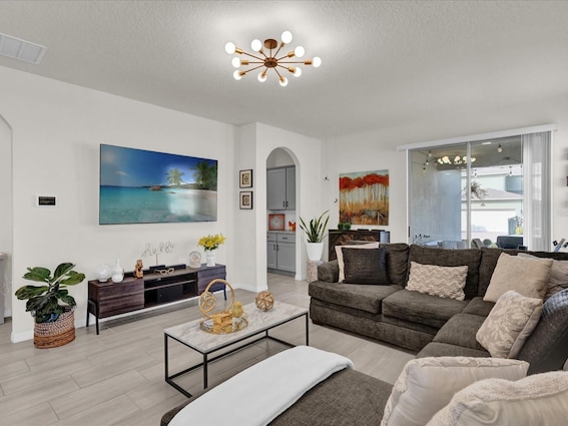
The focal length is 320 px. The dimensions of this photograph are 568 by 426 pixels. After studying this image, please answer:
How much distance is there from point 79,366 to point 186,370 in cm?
94

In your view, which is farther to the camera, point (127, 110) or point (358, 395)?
point (127, 110)

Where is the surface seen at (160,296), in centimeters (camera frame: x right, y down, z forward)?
(-152, 103, 387)

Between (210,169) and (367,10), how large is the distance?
3145mm

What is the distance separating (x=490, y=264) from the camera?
10.2ft

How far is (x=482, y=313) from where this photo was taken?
258 centimetres

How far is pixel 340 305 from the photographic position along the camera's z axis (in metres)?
3.38

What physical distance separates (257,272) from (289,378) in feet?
12.0

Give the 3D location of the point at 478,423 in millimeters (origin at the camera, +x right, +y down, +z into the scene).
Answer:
(395, 429, 662)

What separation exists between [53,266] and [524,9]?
4.81 m

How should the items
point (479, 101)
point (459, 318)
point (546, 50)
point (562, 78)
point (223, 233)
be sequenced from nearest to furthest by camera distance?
point (459, 318)
point (546, 50)
point (562, 78)
point (479, 101)
point (223, 233)

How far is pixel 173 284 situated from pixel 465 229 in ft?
14.4

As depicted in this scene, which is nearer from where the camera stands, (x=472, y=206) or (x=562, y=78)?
(x=562, y=78)

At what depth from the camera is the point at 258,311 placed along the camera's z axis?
2775 millimetres

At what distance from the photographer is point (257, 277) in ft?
16.9

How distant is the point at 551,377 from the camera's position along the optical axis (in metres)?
0.78

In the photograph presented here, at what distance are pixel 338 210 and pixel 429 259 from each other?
300cm

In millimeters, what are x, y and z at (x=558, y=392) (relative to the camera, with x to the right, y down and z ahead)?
(612, 401, 732)

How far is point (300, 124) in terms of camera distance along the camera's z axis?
17.5ft

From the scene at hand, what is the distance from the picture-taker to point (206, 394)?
1.41 m

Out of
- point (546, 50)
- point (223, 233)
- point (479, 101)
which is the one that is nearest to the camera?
point (546, 50)

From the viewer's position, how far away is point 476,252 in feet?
10.7

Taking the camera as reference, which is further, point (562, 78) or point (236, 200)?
point (236, 200)
